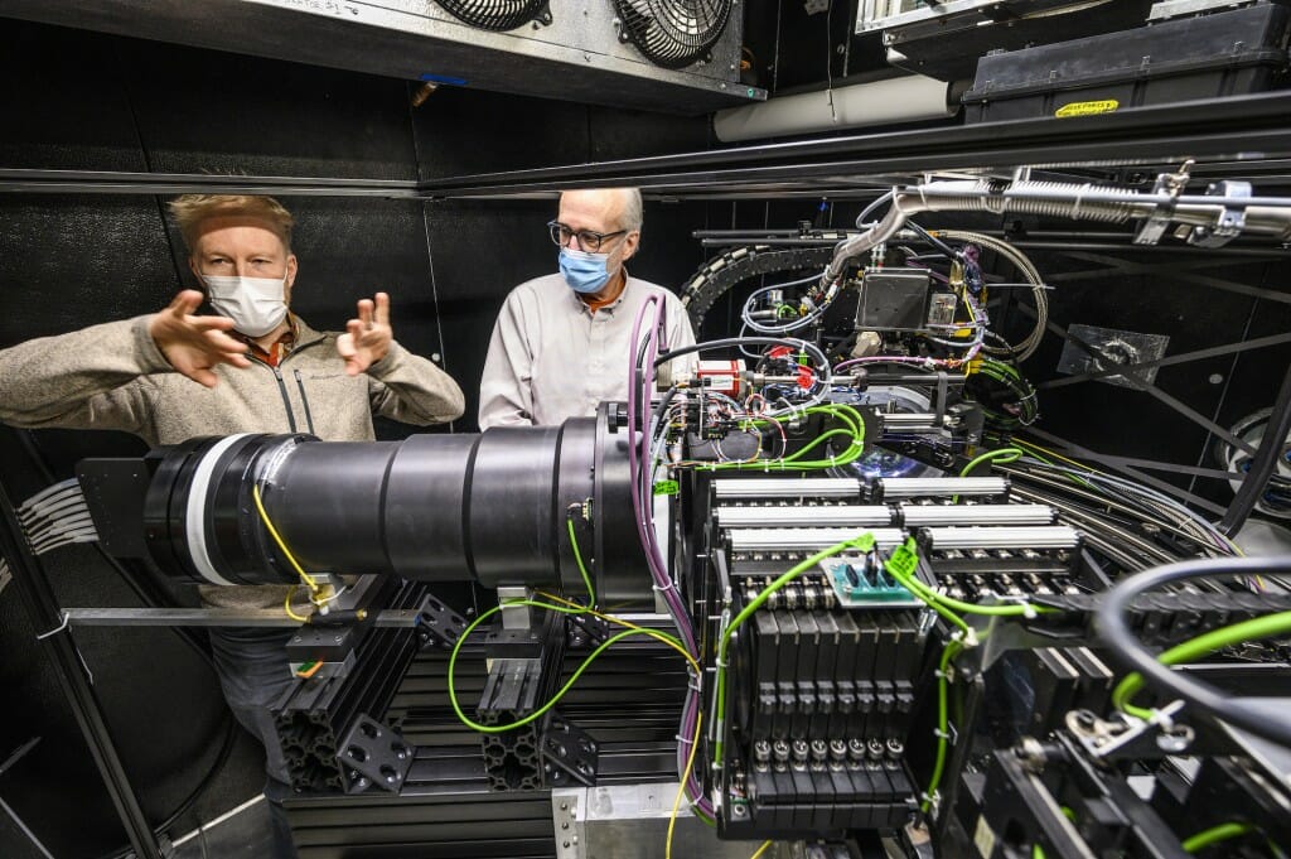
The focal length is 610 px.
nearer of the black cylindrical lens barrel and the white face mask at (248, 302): The black cylindrical lens barrel.
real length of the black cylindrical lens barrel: 0.535 m.
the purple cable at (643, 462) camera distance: 0.648 m.
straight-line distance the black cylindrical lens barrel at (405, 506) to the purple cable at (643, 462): 0.264 m.
